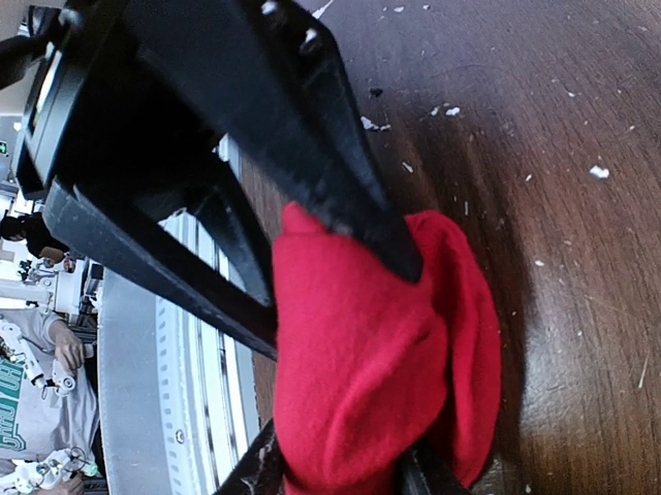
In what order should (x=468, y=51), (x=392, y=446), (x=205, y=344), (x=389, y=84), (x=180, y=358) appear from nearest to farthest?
1. (x=392, y=446)
2. (x=468, y=51)
3. (x=389, y=84)
4. (x=205, y=344)
5. (x=180, y=358)

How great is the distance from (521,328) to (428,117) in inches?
2.85

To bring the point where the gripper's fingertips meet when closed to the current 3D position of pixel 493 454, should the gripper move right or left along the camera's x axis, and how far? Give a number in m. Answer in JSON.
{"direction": "right", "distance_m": 0.039}

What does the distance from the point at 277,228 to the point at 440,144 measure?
0.085 m

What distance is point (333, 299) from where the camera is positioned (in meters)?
0.065

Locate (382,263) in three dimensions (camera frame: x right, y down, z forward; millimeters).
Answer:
(9, 4, 69)

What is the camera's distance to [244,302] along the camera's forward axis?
3.35 inches

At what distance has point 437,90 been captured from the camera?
107 millimetres

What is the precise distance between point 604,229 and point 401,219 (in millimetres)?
49

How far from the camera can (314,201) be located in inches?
2.50

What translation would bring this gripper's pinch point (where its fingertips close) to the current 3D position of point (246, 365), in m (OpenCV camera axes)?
(-0.045, 0.004, 0.068)

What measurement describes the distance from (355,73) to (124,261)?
0.118 m

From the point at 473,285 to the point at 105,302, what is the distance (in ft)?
1.985

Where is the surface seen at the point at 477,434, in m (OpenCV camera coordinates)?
(0.032, 0.042, 0.066)

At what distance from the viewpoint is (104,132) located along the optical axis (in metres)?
0.071

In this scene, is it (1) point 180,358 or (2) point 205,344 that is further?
(1) point 180,358

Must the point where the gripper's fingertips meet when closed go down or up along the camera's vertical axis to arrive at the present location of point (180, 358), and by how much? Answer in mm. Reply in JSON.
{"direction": "down", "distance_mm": 23}

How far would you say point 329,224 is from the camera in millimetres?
67

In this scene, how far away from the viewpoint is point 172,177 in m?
0.095

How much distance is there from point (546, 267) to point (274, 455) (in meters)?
0.079

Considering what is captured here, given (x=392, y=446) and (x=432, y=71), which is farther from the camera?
(x=432, y=71)

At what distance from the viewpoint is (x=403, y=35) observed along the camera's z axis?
12.3 cm

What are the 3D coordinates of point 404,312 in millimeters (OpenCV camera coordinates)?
(13, 13, 65)

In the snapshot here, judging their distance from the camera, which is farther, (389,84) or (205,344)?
(205,344)

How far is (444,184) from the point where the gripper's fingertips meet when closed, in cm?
8.0

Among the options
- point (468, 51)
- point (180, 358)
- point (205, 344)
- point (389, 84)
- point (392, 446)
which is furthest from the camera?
point (180, 358)

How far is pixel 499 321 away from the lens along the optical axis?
0.266ft
